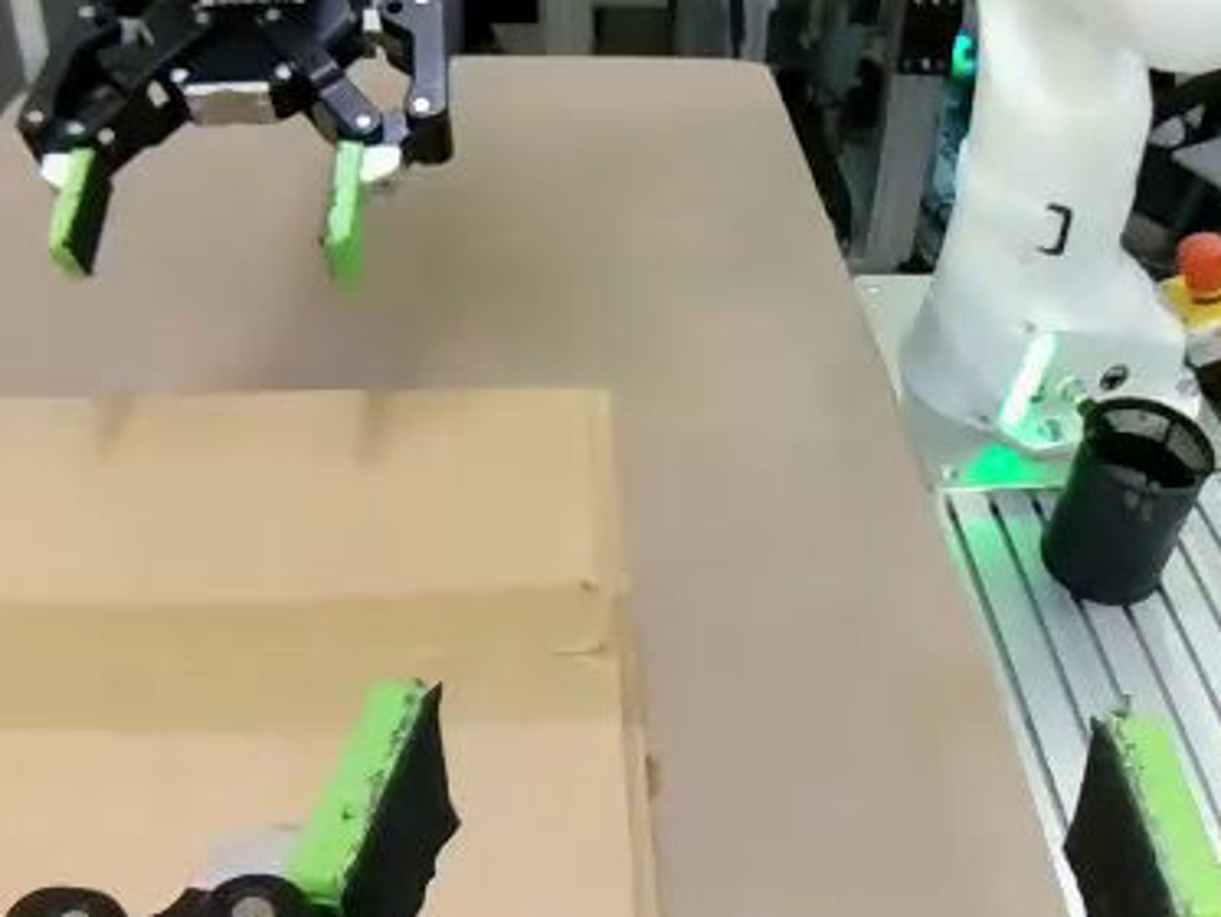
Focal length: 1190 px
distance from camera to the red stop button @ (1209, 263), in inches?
31.4 in

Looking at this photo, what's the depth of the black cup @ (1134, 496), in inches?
25.3 in

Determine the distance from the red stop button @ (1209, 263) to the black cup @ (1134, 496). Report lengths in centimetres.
25.5 cm

